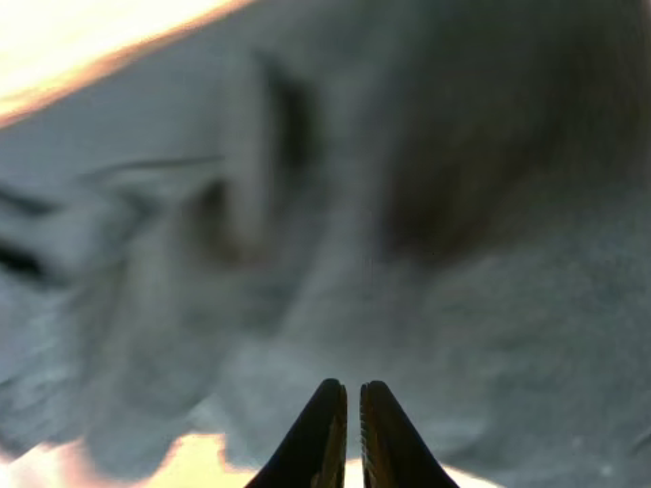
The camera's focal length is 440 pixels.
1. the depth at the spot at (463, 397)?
About 0.145 metres.
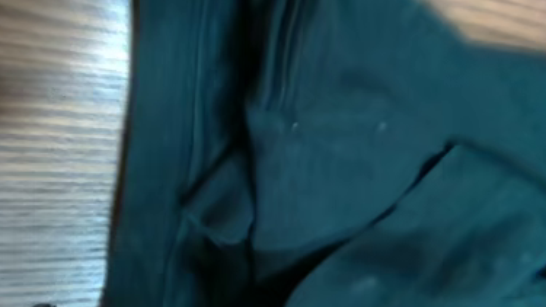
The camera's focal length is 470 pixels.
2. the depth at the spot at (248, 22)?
About 0.138 metres.
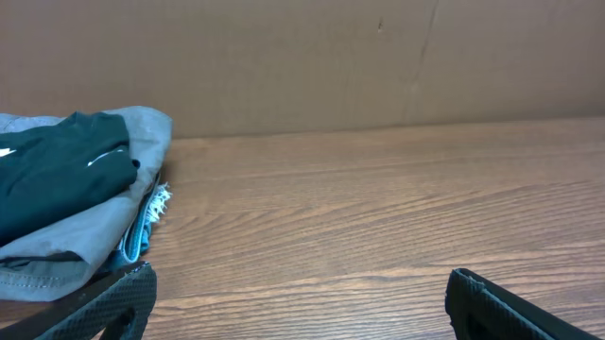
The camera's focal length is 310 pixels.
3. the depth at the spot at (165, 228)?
About 0.370 metres.
